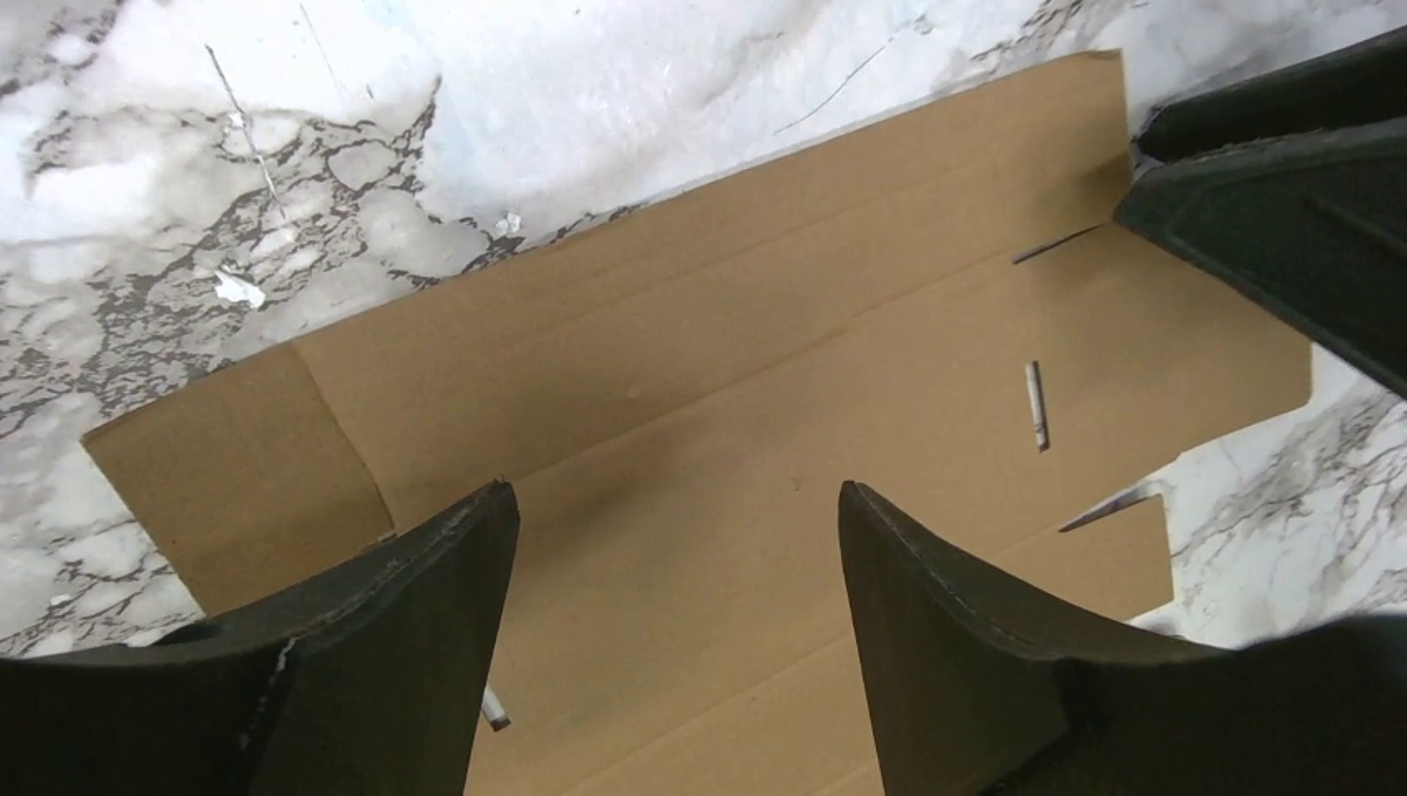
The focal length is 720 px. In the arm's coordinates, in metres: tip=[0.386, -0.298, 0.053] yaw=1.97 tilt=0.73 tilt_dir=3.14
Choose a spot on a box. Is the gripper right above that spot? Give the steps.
Box: pixel (774, 340)
Spot straight below the gripper: (636, 455)
Gap right in the image ≈ 0.036 m
Gap up in the image ≈ 0.027 m
Image right, in the arm's axes = (cos(yaw), sin(yaw)) = (cos(1.97), sin(1.97)) = (-0.389, 0.921)
Image up, in the arm's axes = (-sin(yaw), cos(yaw)) = (-0.921, -0.389)
Move = gap right × image right + gap up × image up = 0.036 × (-0.389, 0.921) + 0.027 × (-0.921, -0.389) = (-0.039, 0.023) m
Goal = tip + move = (0.386, -0.298) + (-0.039, 0.023) = (0.347, -0.275) m
Length of the move = √((-0.039)² + 0.023²) = 0.045 m
Lined up (within 0.02 m)? 0.045 ≥ 0.02, so no
